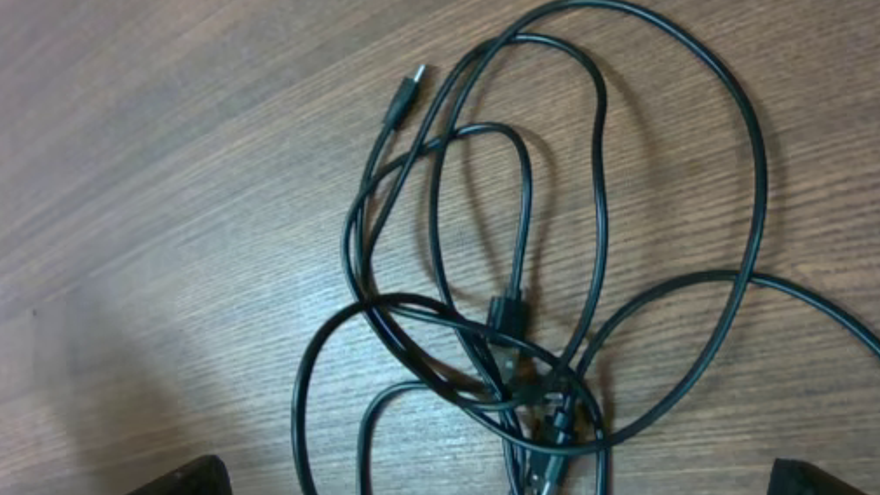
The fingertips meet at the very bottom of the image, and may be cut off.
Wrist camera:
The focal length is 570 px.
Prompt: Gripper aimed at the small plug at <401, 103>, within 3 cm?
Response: no

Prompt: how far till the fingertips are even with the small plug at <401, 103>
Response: 16.4 cm

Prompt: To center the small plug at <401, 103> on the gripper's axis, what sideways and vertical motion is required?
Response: left: 4.3 cm / up: 4.1 cm

